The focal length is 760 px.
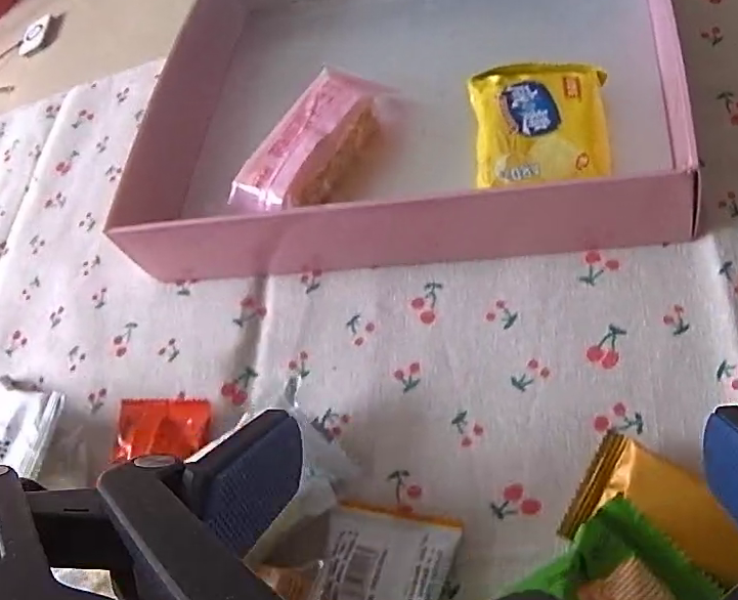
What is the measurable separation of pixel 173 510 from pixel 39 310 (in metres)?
0.34

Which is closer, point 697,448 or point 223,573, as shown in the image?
point 223,573

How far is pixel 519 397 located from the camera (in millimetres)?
275

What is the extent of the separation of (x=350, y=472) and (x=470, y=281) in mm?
91

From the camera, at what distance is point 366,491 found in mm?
278

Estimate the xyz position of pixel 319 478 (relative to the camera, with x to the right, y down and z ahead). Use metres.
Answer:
(-0.019, 0.063, 0.268)

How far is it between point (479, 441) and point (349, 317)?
0.260 feet

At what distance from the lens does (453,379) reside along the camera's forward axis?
0.29 meters

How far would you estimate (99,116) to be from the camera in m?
0.46

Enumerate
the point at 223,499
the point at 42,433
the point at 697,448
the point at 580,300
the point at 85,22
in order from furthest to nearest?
the point at 85,22
the point at 42,433
the point at 580,300
the point at 697,448
the point at 223,499

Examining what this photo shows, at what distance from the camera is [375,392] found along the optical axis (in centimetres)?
29.7

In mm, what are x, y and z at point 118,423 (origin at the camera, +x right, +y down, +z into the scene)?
(-113, 55, 326)

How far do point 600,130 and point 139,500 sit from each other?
26.1cm

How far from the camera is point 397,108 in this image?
365mm

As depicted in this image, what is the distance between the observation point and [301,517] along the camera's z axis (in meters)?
0.26

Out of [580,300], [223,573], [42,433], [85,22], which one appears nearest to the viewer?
[223,573]

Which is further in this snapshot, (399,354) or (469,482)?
(399,354)

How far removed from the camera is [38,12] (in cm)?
131.5

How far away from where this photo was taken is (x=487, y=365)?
11.27 inches

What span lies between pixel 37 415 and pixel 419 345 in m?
0.17

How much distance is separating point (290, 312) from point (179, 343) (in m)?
0.06

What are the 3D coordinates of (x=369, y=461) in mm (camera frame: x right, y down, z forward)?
(-1, 60, 284)

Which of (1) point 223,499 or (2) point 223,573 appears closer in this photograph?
(2) point 223,573
